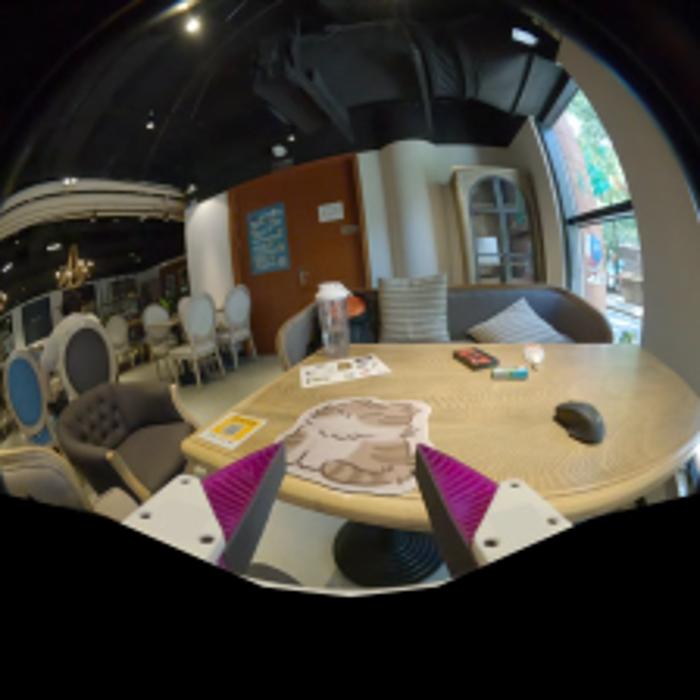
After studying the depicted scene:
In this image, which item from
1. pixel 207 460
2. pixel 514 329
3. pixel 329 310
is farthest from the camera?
pixel 514 329

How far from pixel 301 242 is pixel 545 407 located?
323.0 centimetres

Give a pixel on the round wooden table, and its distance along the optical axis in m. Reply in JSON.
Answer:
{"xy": [470, 423], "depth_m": 0.403}

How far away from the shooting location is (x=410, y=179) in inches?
92.88

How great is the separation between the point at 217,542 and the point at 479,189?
9.223 ft

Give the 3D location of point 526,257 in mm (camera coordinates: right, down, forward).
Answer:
(1742, -901, 2182)

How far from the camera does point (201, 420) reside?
206.1cm

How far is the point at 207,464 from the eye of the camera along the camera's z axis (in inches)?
14.98

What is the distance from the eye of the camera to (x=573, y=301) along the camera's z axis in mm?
1205

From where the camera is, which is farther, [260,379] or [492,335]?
[260,379]

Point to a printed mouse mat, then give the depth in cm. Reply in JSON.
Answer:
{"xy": [364, 445], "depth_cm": 38.7}

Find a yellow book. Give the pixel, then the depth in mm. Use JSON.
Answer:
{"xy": [232, 432], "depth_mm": 453}

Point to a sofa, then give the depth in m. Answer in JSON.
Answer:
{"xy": [467, 304], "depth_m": 1.562}

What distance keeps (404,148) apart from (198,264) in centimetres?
324.3

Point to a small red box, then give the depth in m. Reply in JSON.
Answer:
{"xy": [473, 357], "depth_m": 0.641}

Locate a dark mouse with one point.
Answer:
(582, 420)

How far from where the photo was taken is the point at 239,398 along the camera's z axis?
8.073 feet

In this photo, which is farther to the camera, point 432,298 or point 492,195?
point 492,195

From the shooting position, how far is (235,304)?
3.16 m

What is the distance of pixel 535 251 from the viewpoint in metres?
2.09

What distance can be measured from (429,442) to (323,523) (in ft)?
3.18

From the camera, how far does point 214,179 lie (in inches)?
117.11

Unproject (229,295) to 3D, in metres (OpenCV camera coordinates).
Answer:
(-1.480, -0.658, 3.085)
